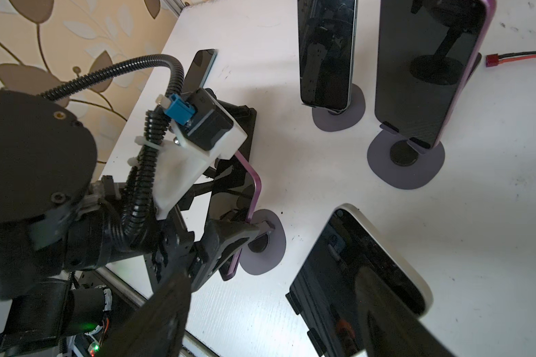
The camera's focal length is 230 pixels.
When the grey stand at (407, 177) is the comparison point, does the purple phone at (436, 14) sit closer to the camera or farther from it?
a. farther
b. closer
b.

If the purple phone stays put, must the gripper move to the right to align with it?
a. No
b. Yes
b.

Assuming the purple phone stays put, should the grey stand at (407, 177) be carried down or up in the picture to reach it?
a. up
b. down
a.

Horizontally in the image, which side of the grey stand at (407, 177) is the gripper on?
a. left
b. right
a.

